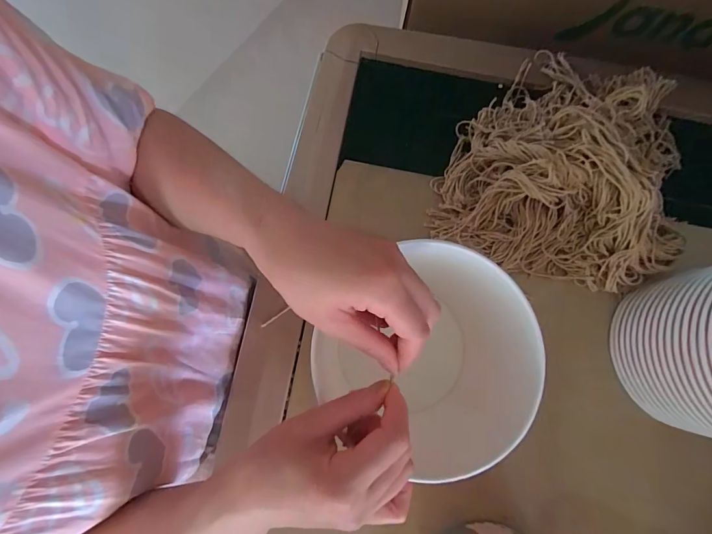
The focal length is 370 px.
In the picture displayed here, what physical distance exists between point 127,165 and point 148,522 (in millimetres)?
260

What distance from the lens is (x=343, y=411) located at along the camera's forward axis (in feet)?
0.762

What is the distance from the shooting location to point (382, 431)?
0.709 feet

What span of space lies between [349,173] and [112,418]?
31.5cm

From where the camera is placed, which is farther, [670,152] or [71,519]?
[670,152]

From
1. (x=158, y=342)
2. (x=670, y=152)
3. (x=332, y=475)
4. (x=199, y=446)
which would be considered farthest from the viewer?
(x=670, y=152)

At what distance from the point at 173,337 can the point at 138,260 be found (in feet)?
0.283

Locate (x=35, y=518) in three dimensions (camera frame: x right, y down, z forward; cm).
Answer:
(-18.7, 14.6, 21.7)

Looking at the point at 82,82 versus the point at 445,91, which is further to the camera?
the point at 445,91

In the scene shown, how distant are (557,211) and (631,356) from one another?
17.2 cm

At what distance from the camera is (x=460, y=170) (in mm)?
404

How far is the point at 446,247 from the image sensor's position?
0.272 metres

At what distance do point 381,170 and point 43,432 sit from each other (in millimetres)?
362

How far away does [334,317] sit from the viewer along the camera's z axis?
0.217 m

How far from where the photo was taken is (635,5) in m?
0.485

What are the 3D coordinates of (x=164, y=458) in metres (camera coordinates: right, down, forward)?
(-0.160, 0.159, 0.310)

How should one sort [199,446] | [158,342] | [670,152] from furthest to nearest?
1. [670,152]
2. [199,446]
3. [158,342]

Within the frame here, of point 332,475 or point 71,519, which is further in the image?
point 71,519

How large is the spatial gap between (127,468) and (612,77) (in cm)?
60.9

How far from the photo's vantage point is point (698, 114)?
0.443m

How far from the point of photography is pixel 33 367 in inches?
8.35

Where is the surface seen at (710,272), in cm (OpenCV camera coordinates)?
(32.6, 0.5, 34.3)

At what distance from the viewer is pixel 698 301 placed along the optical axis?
351 mm
